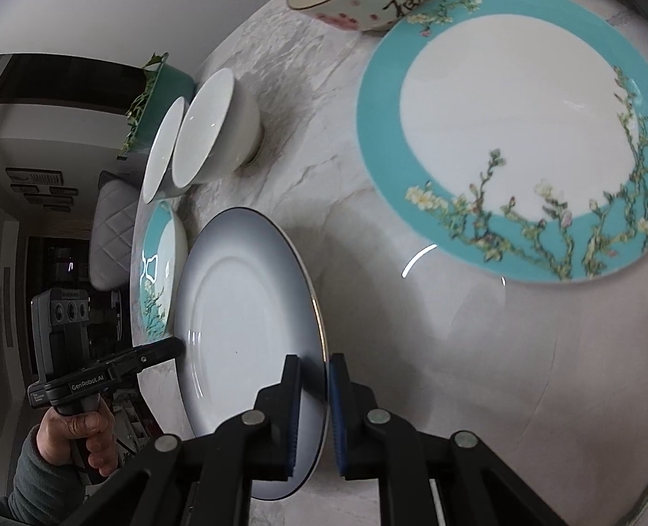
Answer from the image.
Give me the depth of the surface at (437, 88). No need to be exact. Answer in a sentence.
The surface at (437, 88) sits about 147mm away.

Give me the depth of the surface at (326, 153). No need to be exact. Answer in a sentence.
The surface at (326, 153) sits about 207mm away.

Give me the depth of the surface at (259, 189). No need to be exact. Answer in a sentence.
The surface at (259, 189) sits about 261mm away.

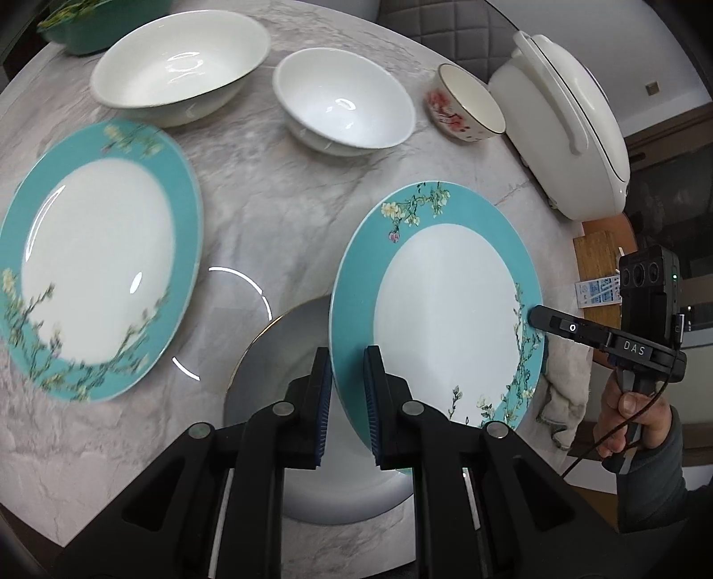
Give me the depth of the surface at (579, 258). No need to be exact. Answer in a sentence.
The surface at (579, 258) sits about 434mm away.

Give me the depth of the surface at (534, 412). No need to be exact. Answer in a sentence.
The surface at (534, 412) sits about 320mm away.

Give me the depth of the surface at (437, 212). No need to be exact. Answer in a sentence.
The surface at (437, 212) sits about 171mm away.

